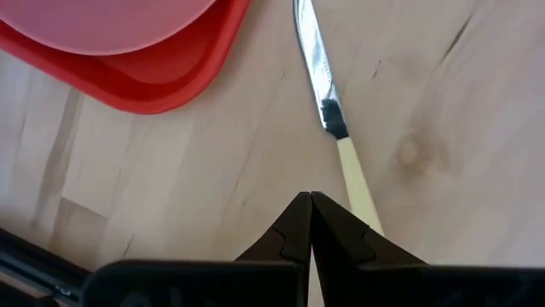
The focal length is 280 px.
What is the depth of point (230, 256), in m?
0.230
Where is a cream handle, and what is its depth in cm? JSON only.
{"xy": [362, 205], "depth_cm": 21.1}
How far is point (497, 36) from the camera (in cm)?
18.3
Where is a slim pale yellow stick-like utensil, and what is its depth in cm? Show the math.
Location: (328, 101)
Edges: (321, 122), (342, 115)
Span in pixels = sqrt((342 - 321)^2 + (122 - 115)^2) = 22 px
Actual span: about 1.6 cm
Distance from the camera = focal length * actual span / span in pixels = 280 * 1.6 / 22 = 20.4 cm
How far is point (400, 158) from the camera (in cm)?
20.3
